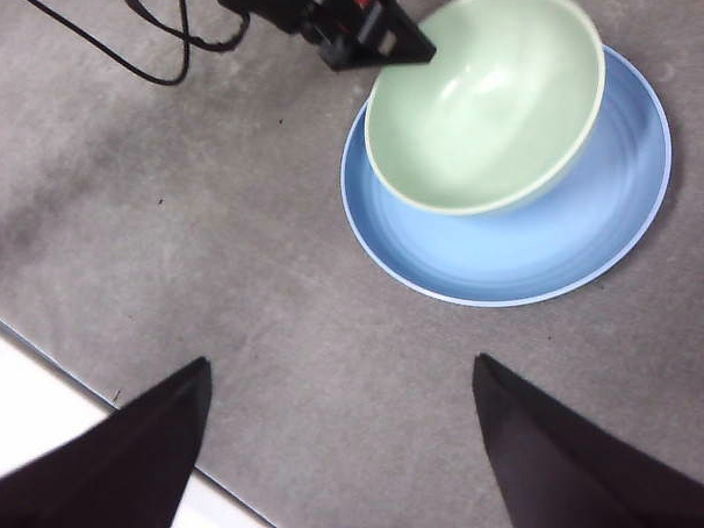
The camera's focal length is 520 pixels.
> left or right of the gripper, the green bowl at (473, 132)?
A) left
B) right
B
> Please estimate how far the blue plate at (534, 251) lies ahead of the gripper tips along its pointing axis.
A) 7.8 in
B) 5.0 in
A
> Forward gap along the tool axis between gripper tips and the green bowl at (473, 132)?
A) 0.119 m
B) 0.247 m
B
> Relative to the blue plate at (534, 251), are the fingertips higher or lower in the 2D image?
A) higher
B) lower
B
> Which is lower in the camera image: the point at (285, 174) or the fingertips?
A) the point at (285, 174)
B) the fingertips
B
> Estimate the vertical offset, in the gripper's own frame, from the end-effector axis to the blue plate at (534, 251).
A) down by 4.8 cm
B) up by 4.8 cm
A
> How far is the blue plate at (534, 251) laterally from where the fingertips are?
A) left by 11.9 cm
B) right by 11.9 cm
B
